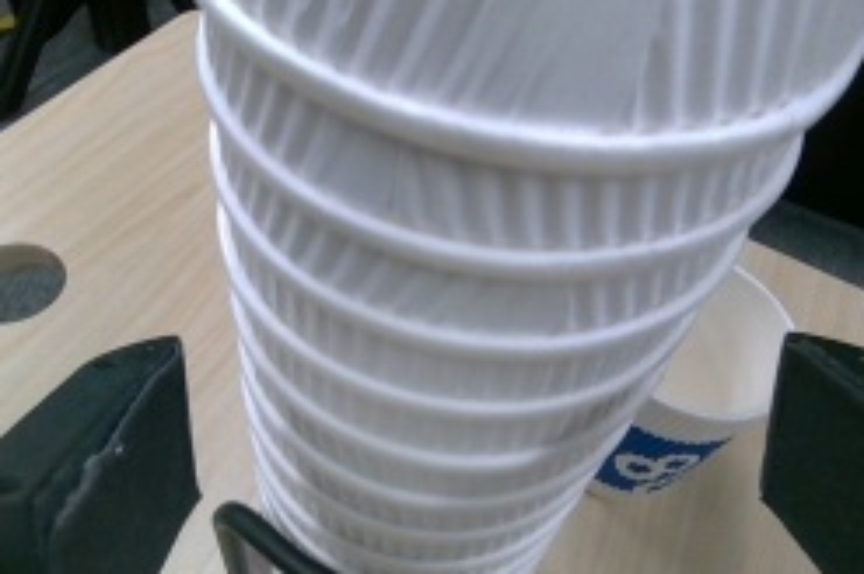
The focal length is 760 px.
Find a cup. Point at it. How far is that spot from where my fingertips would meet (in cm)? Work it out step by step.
Where the fingertips would meet: pixel (471, 379), depth ≈ 11.4 cm
Cup: pixel (666, 442), depth ≈ 27.3 cm
Forward = object depth - fingertip depth = 27.3 - 11.4 = 15.9 cm
Right of the fingertips ≈ 8.4 cm
Down from the fingertips ≈ 3.4 cm
Straight-line distance = sqrt(forward^2 + right^2 + down^2) = sqrt(15.9^2 + 8.4^2 + 3.4^2) = 18.3 cm
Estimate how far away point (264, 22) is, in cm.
7.4
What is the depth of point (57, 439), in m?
0.074
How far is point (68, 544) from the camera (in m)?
0.068
